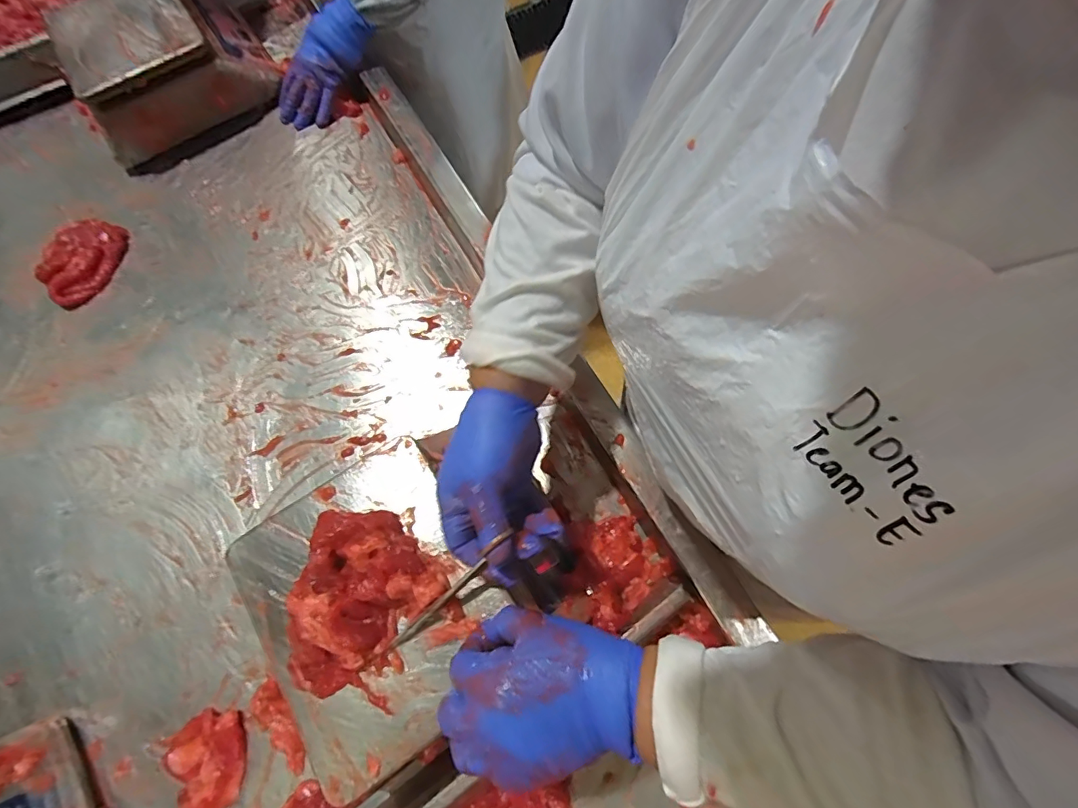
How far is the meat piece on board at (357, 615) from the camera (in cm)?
37.9
